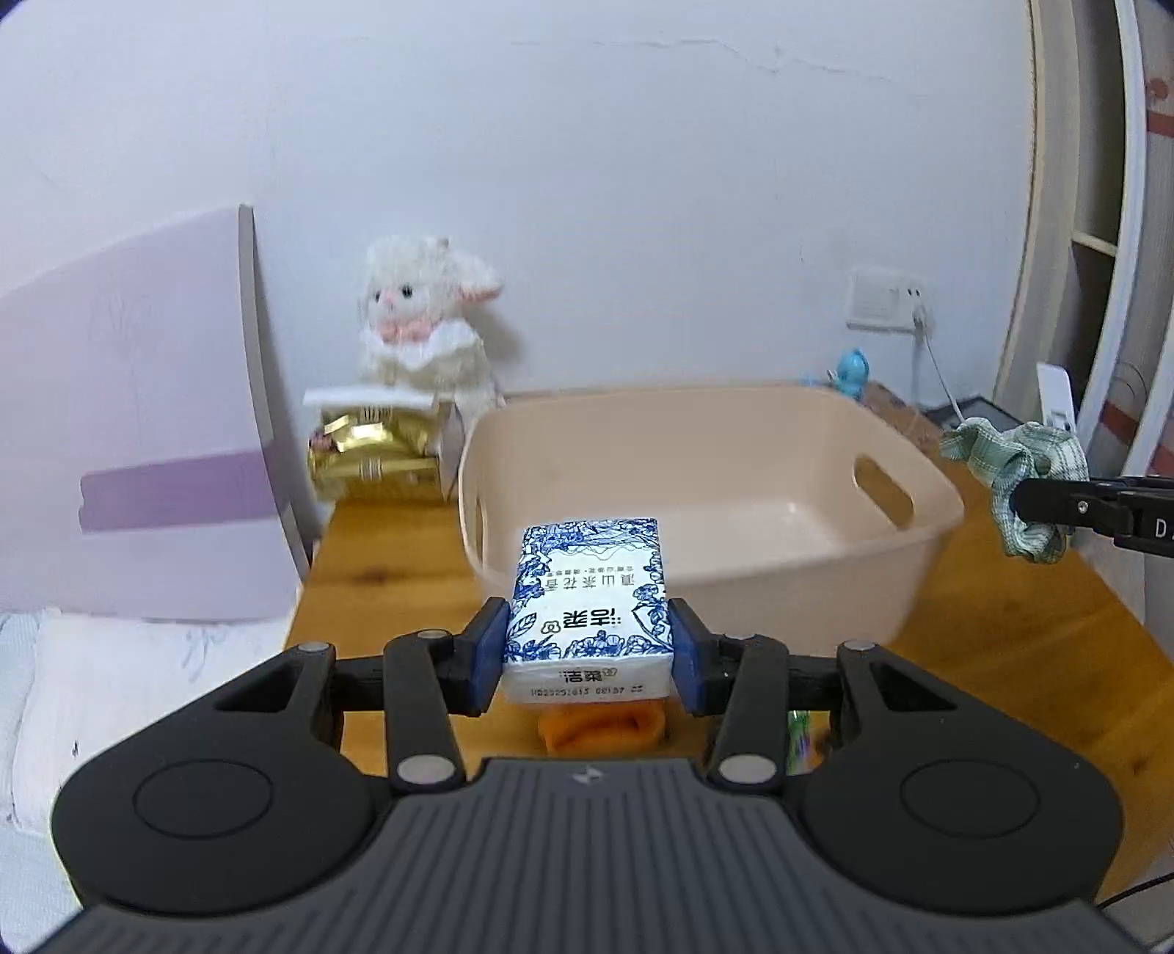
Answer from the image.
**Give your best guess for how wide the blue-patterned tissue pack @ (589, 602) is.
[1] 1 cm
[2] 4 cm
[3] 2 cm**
2

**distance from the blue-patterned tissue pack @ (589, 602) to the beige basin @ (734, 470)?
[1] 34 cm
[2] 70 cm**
1

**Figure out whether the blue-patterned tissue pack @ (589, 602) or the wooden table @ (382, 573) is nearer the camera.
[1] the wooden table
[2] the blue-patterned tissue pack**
2

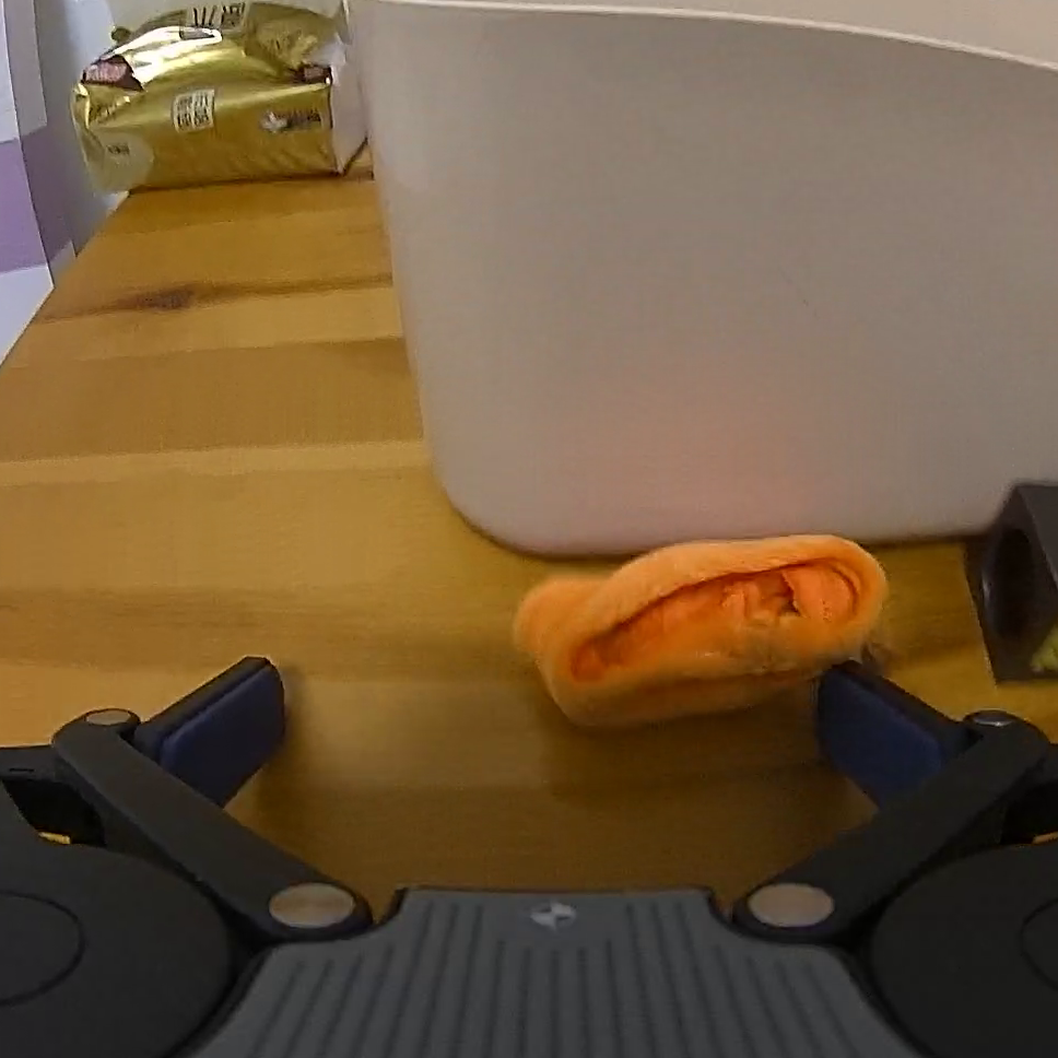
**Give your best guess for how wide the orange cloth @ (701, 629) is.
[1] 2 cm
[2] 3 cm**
2

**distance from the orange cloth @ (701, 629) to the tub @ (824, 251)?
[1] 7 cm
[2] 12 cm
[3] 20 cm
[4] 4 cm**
1

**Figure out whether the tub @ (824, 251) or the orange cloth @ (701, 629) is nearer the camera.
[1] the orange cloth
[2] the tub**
2

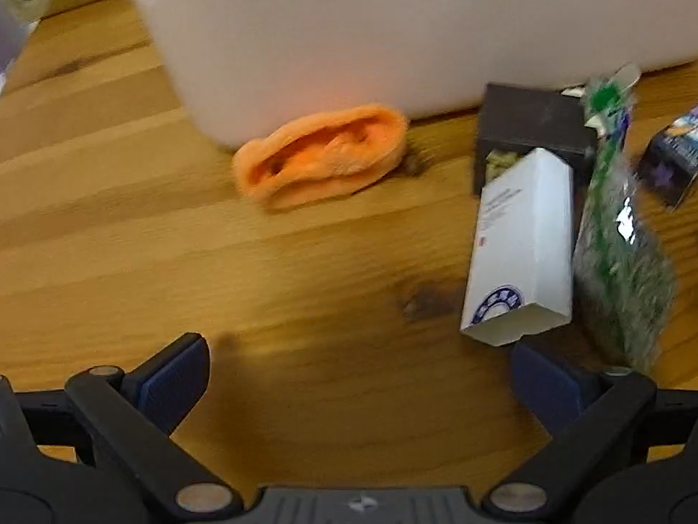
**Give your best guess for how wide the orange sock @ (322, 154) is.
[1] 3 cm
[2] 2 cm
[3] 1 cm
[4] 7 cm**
1

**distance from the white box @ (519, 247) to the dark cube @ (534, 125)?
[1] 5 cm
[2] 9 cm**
1

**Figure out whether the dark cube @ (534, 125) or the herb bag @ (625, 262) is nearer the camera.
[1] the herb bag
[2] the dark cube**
1

